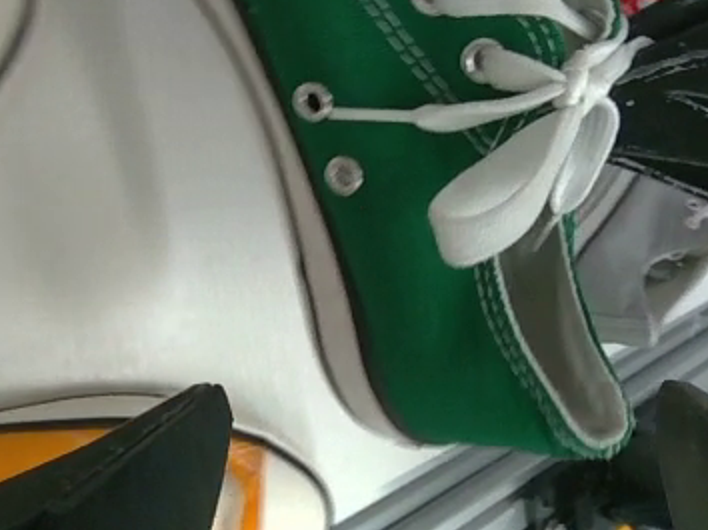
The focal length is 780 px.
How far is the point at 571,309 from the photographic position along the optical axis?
17.7 centimetres

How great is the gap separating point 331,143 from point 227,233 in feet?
0.510

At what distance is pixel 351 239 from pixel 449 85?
45 mm

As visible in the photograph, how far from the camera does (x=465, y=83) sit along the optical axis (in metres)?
0.169

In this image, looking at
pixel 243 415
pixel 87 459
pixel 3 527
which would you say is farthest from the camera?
pixel 243 415

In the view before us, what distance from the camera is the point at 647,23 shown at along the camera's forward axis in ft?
0.583

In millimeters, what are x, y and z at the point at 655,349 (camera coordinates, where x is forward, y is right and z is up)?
(592, 237, -66)

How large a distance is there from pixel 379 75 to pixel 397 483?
28.4 cm

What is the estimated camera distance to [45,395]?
29.2cm

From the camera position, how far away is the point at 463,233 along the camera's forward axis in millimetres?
161

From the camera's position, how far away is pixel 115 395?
30.0 centimetres

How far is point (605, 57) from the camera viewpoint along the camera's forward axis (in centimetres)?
16.8

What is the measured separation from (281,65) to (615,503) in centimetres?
43.5

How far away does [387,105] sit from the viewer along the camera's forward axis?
0.581 feet

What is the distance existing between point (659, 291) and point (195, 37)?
0.307 metres

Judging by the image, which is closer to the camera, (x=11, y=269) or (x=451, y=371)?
(x=451, y=371)

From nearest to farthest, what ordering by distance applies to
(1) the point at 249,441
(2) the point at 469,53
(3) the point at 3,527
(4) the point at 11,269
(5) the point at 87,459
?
(3) the point at 3,527 < (5) the point at 87,459 < (2) the point at 469,53 < (4) the point at 11,269 < (1) the point at 249,441

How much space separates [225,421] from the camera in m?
0.151

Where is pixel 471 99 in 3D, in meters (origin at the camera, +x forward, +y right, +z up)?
(0.169, 0.025, 0.036)

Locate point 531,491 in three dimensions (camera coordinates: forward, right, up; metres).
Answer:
(0.483, 0.113, -0.144)

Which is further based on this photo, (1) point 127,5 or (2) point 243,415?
(2) point 243,415

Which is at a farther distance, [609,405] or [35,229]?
[35,229]

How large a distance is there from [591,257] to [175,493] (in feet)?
1.229
